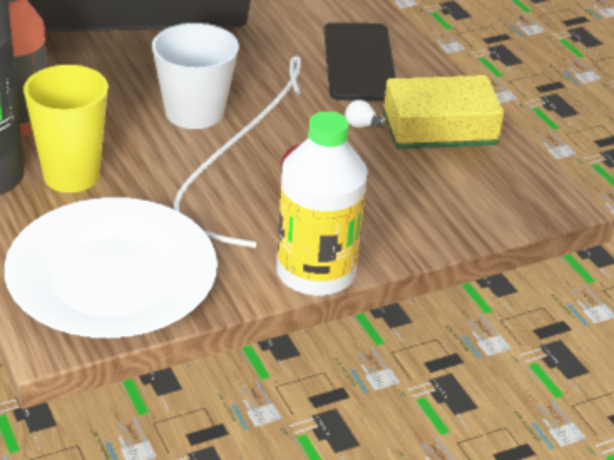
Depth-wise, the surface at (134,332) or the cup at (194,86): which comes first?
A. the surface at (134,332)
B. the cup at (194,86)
A
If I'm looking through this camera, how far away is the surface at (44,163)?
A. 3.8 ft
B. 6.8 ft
A
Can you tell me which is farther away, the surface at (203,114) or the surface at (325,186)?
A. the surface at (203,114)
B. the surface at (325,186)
A
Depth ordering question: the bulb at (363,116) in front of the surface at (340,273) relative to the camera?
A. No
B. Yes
A
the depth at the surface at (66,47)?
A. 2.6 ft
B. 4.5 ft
B
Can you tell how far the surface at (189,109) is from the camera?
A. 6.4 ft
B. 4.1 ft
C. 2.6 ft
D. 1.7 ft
B
